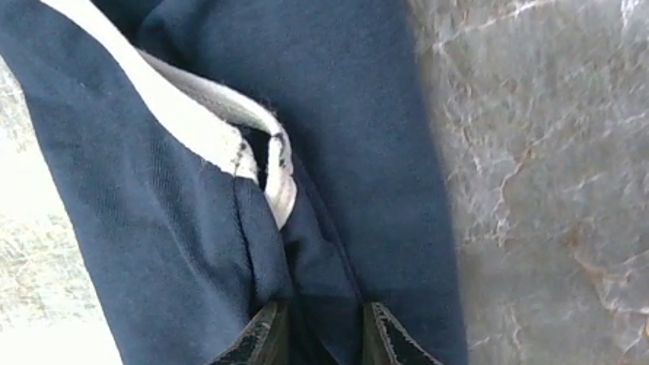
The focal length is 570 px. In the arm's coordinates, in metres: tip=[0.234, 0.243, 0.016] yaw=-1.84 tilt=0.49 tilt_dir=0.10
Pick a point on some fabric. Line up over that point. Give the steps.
Fabric: at (139, 9)
Going straight down, the gripper lands at: (325, 316)
Offset right in the image ≈ -0.039 m
Offset up in the image ≈ 0.074 m
Image right, in the arm's axes = (cos(yaw), sin(yaw)) = (cos(-1.84), sin(-1.84)) = (-0.266, -0.964)
Image up, in the arm's axes = (-sin(yaw), cos(yaw)) = (0.964, -0.266)
Move = offset right · image right + offset up · image up = -0.039 · (-0.266, -0.964) + 0.074 · (0.964, -0.266) = (0.082, 0.018) m
Target = tip + move = (0.234, 0.243) + (0.082, 0.018) = (0.316, 0.261) m
Length of the move = √(0.082² + 0.018²) = 0.084 m
Lined up before the move (within 0.02 m)? 0.084 ≥ 0.02, so no
